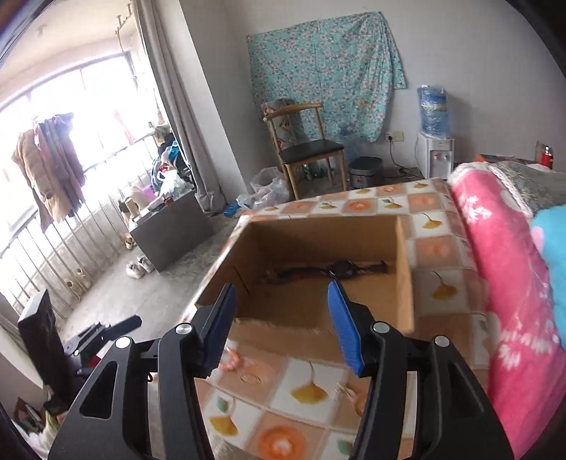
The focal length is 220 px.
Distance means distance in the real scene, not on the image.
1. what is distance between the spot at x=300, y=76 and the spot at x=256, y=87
0.43 m
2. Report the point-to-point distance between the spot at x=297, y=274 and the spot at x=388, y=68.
1.74 m
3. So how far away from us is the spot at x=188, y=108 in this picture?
1.40 m
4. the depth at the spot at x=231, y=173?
1.70 m
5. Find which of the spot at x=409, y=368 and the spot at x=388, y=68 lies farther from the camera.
the spot at x=388, y=68
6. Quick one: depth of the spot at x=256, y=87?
1.66 m
